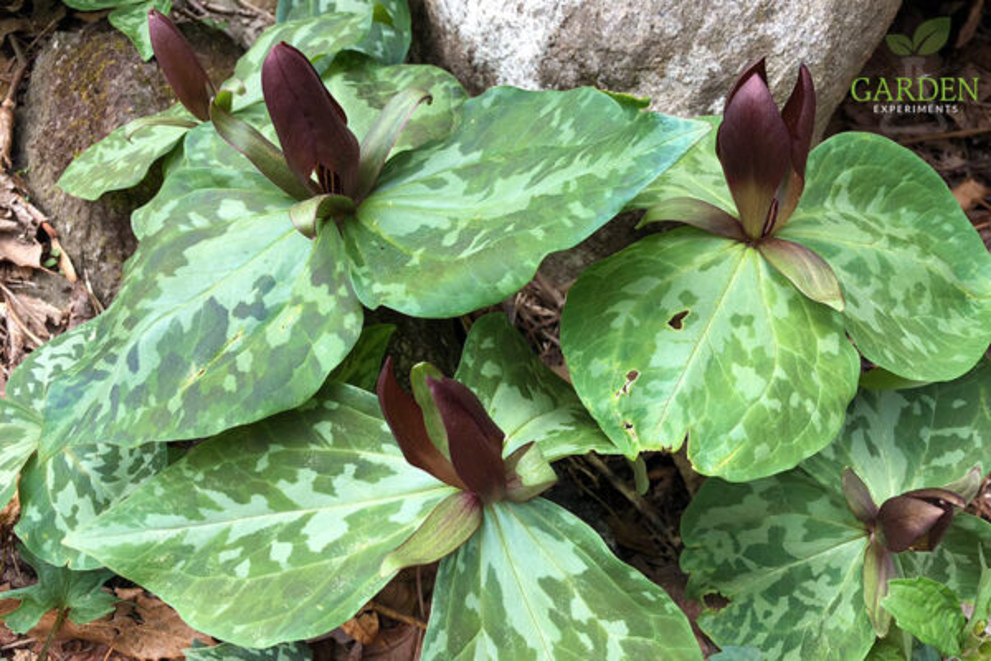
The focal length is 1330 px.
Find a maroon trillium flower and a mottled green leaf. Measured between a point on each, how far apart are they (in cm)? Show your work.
Maroon trillium flower: at (455, 461), depth ≈ 40.3 cm
Mottled green leaf: at (273, 521), depth ≈ 42.8 cm
Difference in the image plane ≈ 6.3 cm
Depth difference = 42.8 − 40.3 = 2.5 cm
Total distance = √(difference in the image plane² + depth difference²) = √(6.3² + 2.5²) = 6.8 cm
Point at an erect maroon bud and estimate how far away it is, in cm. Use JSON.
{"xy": [765, 147], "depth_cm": 40.8}
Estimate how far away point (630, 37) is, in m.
0.471
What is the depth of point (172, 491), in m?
0.432
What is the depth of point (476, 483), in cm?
41.1
